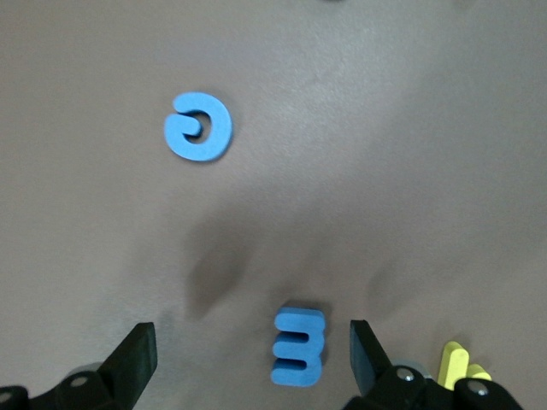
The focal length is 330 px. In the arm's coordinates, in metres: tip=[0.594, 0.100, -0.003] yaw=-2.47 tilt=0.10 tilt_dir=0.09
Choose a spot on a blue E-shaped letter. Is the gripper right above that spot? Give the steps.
Blue E-shaped letter: pixel (300, 345)
Going straight down, the gripper lands at: (253, 325)
Error right in the picture ≈ 0.024 m
Error up in the picture ≈ -0.007 m
Picture right, in the arm's axes = (cos(yaw), sin(yaw)) = (cos(-2.47), sin(-2.47)) = (-0.783, -0.622)
Picture up, in the arm's axes = (-sin(yaw), cos(yaw)) = (0.622, -0.783)
Move = error right × picture right + error up × picture up = 0.024 × (-0.783, -0.622) + (-0.007) × (0.622, -0.783) = (-0.023, -0.009) m
Goal = tip + move = (0.594, 0.100) + (-0.023, -0.009) = (0.571, 0.091) m
Length of the move = √((-0.023)² + (-0.009)²) = 0.025 m
Lined up (within 0.02 m)? 0.025 ≥ 0.02, so no
